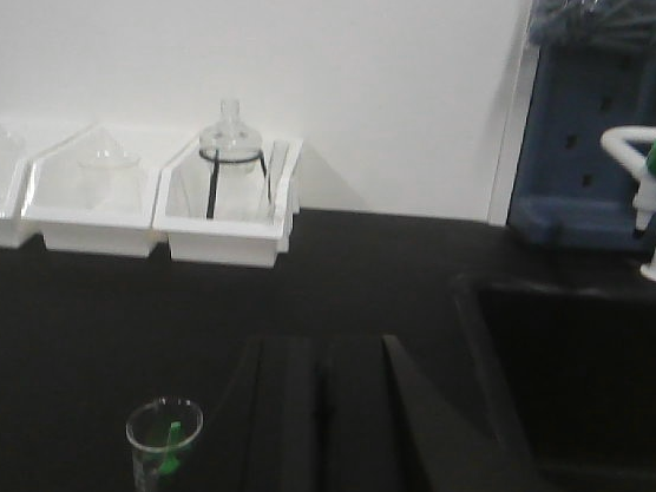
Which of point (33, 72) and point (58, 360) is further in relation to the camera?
point (33, 72)

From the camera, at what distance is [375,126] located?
84.6 cm

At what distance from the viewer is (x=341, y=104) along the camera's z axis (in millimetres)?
834

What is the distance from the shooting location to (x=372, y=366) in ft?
0.35

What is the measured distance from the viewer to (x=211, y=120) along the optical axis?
857 mm

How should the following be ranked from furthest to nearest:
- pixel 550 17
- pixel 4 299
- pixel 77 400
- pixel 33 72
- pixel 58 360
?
pixel 33 72 → pixel 550 17 → pixel 4 299 → pixel 58 360 → pixel 77 400

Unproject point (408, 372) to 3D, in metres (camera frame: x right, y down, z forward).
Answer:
(0.015, 0.023, 0.106)

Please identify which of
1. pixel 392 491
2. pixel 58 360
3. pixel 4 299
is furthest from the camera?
pixel 4 299

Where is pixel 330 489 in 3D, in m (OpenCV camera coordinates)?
(0.000, 0.030, 0.074)

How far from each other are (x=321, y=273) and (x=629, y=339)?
1.228 feet

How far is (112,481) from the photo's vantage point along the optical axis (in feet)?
1.39

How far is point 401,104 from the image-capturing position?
830 millimetres

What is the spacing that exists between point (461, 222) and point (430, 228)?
0.06 m

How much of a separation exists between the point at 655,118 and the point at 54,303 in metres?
0.79

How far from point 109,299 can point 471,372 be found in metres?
0.39

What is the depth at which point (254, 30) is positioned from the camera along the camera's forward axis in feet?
2.61

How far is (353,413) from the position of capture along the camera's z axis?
95mm

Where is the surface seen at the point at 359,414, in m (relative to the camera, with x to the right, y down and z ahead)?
(0.005, 0.027, 0.095)

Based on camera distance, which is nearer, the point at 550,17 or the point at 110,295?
the point at 110,295

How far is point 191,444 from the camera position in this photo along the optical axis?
15.53 inches

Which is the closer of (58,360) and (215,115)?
(58,360)

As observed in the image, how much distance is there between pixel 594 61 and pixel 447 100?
0.19 m

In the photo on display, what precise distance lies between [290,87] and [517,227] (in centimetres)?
38.1
